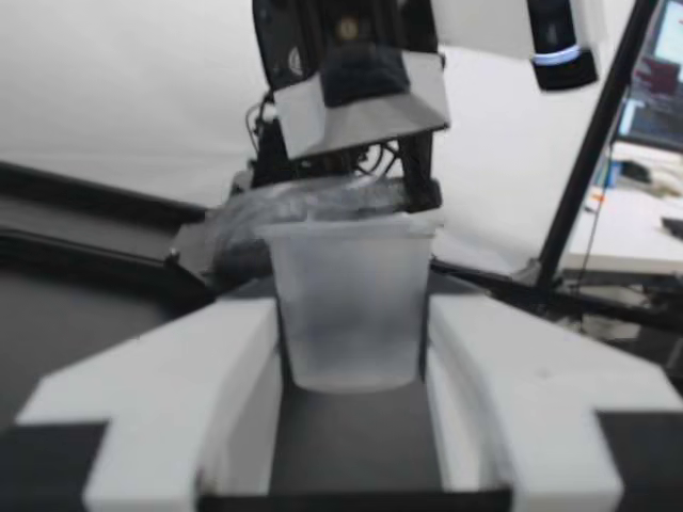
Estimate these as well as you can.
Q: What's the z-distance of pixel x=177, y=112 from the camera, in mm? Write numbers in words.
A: Eight hundred fifty-three millimetres.
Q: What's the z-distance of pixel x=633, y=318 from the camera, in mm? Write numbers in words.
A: Eight hundred five millimetres.
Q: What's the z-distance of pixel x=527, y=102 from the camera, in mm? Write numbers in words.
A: Seven hundred ninety-three millimetres.
